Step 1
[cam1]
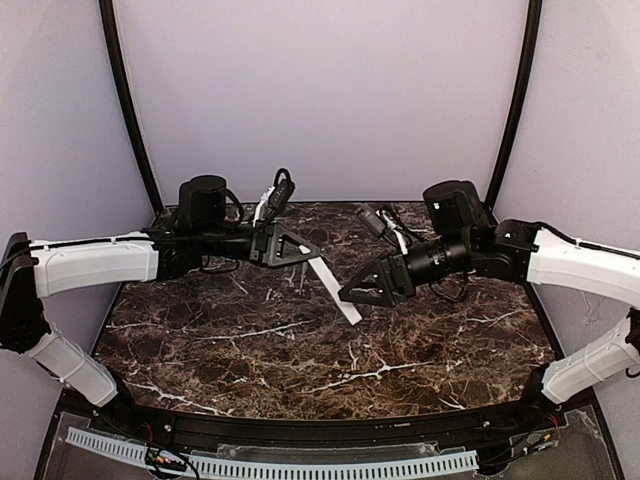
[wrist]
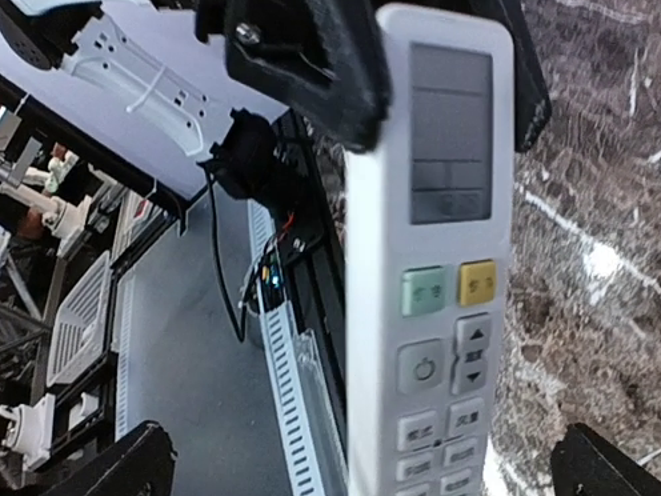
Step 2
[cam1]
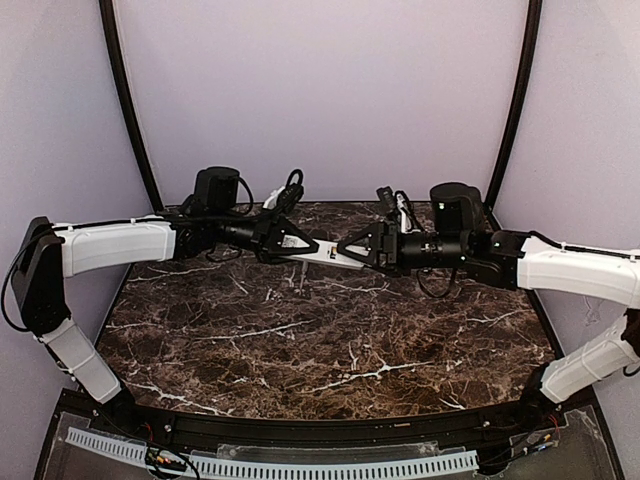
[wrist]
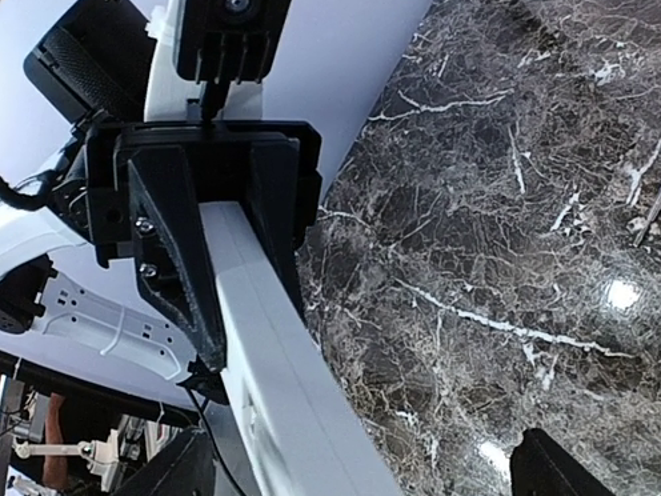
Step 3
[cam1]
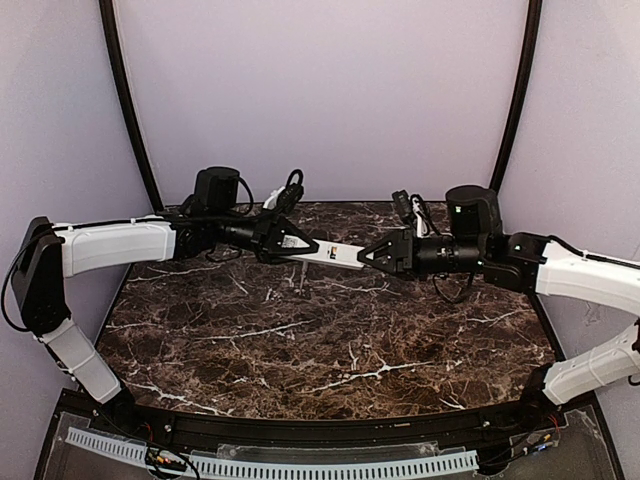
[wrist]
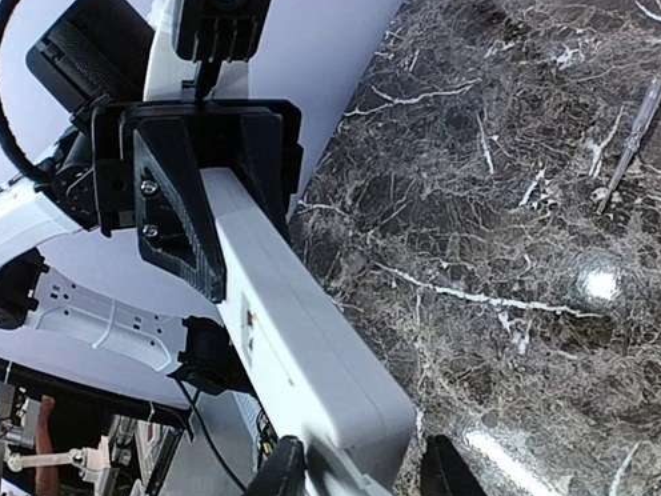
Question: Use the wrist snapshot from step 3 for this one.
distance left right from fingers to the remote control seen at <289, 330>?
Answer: 18 mm to the left.

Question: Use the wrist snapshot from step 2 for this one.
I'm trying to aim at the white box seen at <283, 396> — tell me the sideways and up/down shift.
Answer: 18 mm to the left and 13 mm up in the end effector's frame.

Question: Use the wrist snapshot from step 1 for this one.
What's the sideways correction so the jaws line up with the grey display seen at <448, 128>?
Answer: About 17 mm to the right, I think.

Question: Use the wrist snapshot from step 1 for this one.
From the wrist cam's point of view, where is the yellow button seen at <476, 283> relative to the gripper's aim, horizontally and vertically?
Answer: Slide 25 mm to the right and 32 mm up.

